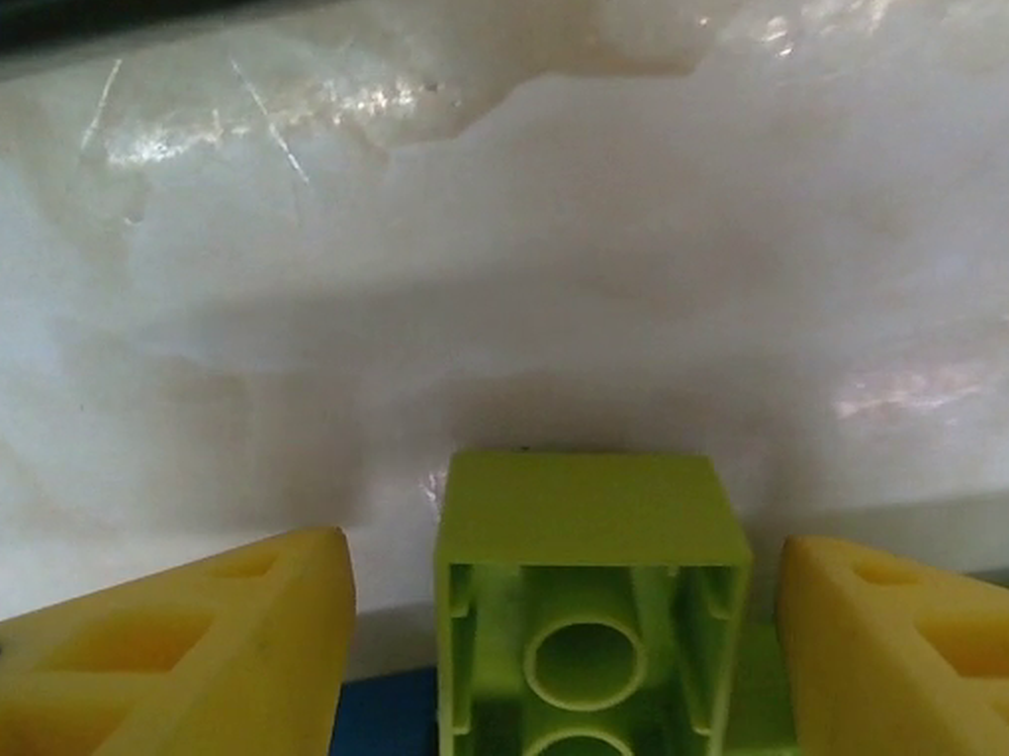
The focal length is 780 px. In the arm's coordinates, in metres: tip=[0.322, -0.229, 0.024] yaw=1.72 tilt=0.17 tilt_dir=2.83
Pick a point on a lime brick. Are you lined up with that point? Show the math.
Lime brick: at (588, 598)
Where the gripper would land: (565, 571)
Error right in the image ≈ 0.002 m
Error up in the image ≈ 0.004 m
Image right, in the arm's axes = (cos(yaw), sin(yaw)) = (cos(1.72), sin(1.72)) = (-0.149, 0.989)
Image up, in the arm's axes = (-sin(yaw), cos(yaw)) = (-0.989, -0.149)
Move = error right × image right + error up × image up = 0.002 × (-0.149, 0.989) + 0.004 × (-0.989, -0.149) = (-0.004, 0.001) m
Target = tip + move = (0.322, -0.229) + (-0.004, 0.001) = (0.318, -0.228) m
Distance to move = √((-0.004)² + 0.001²) = 0.004 m
Lined up (within 0.02 m)? 0.004 < 0.02, so yes
